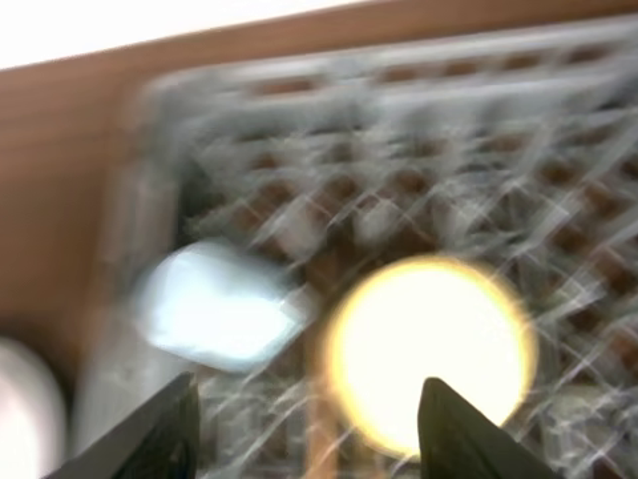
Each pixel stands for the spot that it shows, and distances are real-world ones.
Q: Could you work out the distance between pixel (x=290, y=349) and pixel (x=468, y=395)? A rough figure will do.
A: 0.14 metres
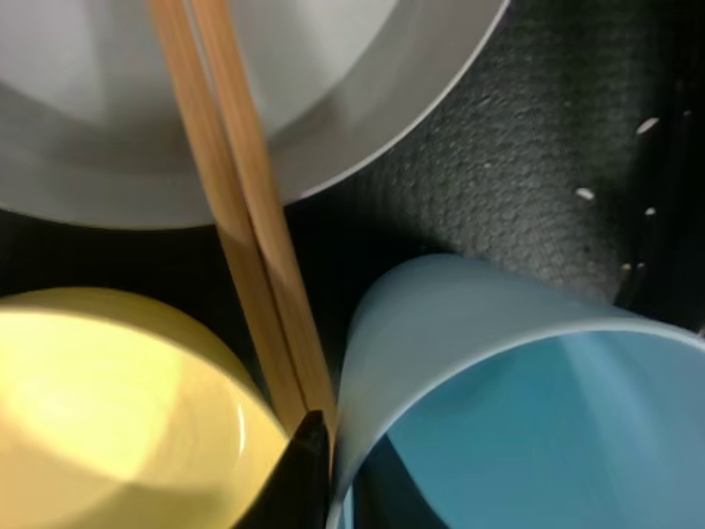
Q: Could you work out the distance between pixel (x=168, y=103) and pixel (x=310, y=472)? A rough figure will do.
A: 0.10 metres
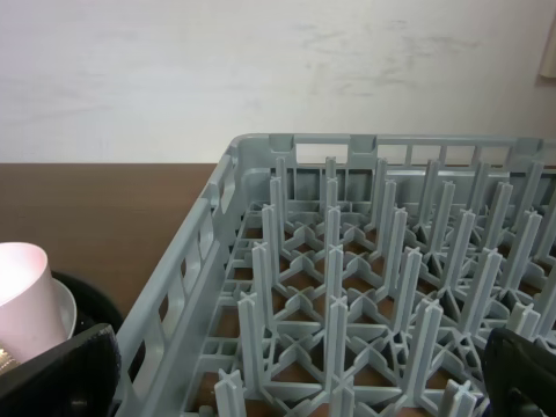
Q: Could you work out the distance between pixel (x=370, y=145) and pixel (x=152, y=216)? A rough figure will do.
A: 0.29 metres
